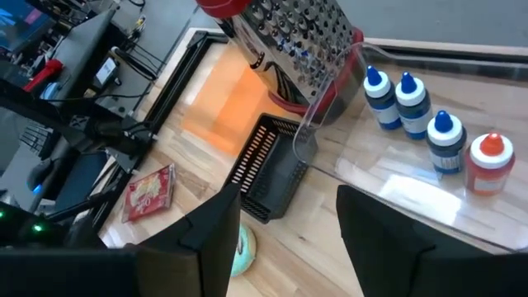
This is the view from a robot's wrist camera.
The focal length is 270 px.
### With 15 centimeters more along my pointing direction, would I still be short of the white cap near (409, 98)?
yep

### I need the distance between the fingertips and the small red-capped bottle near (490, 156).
Distance from the fingertips to the small red-capped bottle near (490, 156): 21.2 centimeters.

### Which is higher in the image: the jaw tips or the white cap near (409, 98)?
In the image, the white cap near (409, 98) appears higher than the jaw tips.

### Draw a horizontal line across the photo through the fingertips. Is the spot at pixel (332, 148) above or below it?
In the photo, the spot at pixel (332, 148) is above the fingertips.

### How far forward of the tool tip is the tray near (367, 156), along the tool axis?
Counting only the direction the gripper points, the tray near (367, 156) is ahead of the jaw tips by 26.0 centimeters.

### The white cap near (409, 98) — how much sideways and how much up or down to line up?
Lining up the fingers on the white cap near (409, 98) means moving them 14.2 centimeters to the right and 0.8 centimeters up.

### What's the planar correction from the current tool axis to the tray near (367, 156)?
In the end effector's frame, pointing the fingers straight at the tray near (367, 156) calls for a shift of 13.6 centimeters to the right and 8.7 centimeters down.

